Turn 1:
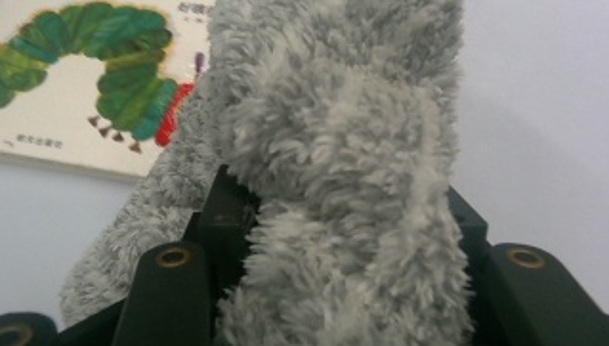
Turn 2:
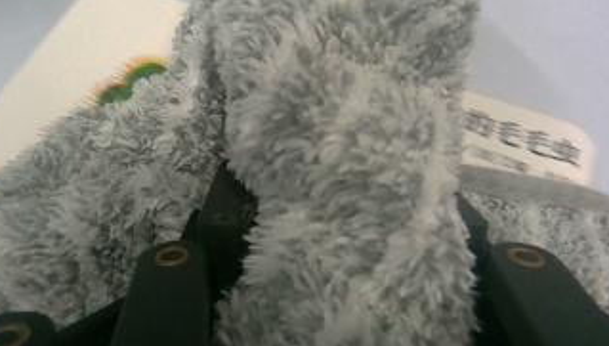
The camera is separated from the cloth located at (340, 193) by 7.2 cm.
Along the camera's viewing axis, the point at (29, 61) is 13.7 cm out.
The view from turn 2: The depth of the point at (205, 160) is 9.6 cm.
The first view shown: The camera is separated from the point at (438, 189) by 7.1 cm.
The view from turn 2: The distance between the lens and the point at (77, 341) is 6.0 cm.
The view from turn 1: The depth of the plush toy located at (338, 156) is 7.2 cm.
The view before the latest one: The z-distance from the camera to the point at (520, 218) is 20.6 cm.
